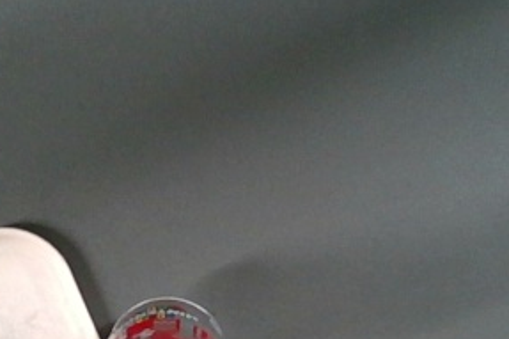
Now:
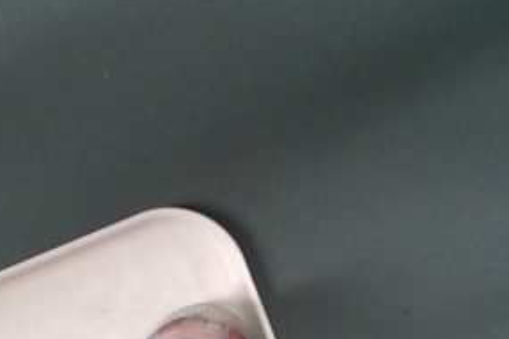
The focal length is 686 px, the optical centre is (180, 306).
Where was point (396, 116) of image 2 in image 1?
[200, 149]
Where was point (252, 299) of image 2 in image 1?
[81, 304]
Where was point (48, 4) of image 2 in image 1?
out of view
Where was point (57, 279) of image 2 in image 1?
out of view
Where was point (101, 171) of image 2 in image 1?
out of view
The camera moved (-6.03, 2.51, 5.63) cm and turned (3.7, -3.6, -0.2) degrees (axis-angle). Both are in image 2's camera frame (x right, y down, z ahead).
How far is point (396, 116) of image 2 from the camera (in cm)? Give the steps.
In image 1: (200, 149)
Lens distortion: small
With the camera's turn undone = (200, 149) rotated by (-3.7, 3.6, 0.2) degrees = (243, 195)
Parallax in x = 243 − 396 = -153 px
Pixels from centre = 243 − 180 = 63 px
Depth = (focal length × move right − pixels from centre × move ahead) ÷ parallax = (686 × (-6.03) − 63 × 5.63) ÷ (-153) = (-4136.58 − 354.69) ÷ (-153) = -4491.27 ÷ (-153) = 29.4 cm
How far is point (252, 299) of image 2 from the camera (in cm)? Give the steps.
In image 1: (81, 304)
Lens distortion: small
With the camera's turn undone = (81, 304) rotated by (-3.7, 3.6, 0.2) degrees = (124, 348)
Parallax in x = 124 − 252 = -128 px
Pixels from centre = 124 − 180 = -56 px
Depth = (focal length × move right − pixels from centre × move ahead) ÷ parallax = (686 × (-6.03) − (-56) × 5.63) ÷ (-128) = (-4136.58 − (-315.28)) ÷ (-128) = -3821.3 ÷ (-128) = 29.9 cm
